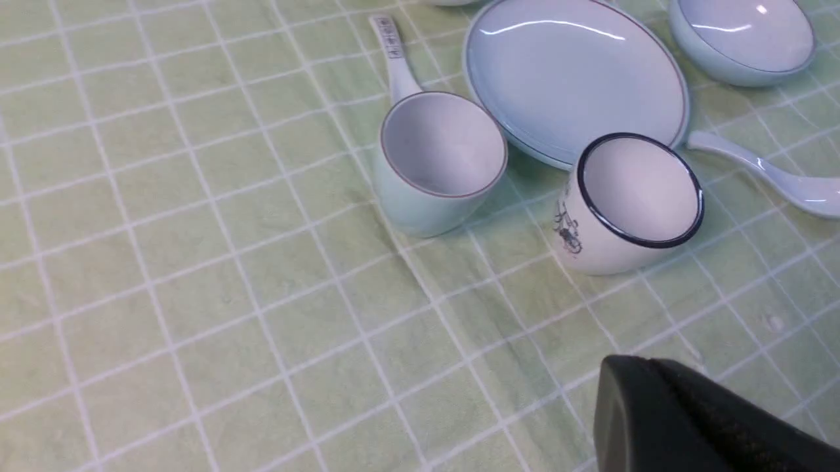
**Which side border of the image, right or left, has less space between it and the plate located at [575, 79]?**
Right.

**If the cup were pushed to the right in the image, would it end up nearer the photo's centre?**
No.

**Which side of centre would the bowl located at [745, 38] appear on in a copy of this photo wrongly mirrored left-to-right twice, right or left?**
Right.

